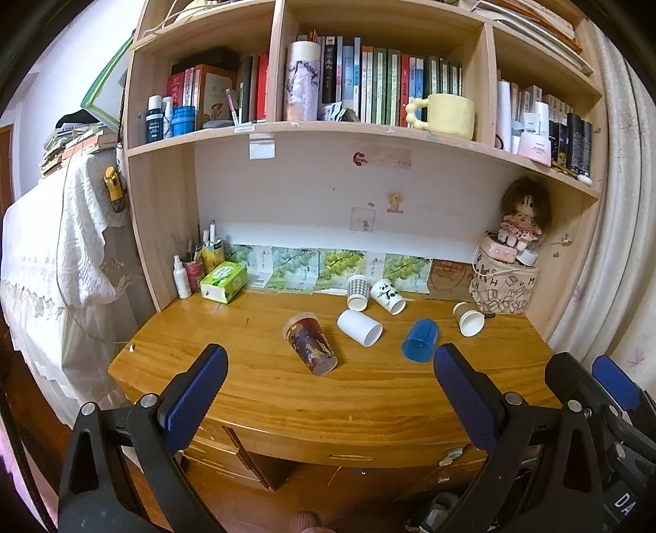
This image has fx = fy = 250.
far object the point at (x=423, y=423) vs the point at (x=351, y=148) = point at (x=351, y=148)
nearer the camera, the point at (x=199, y=288) or the point at (x=231, y=94) = point at (x=231, y=94)
distance camera to the point at (x=404, y=432) (centimeters) = 35.1
the point at (x=360, y=233) camera depth (centimeters) = 74.5
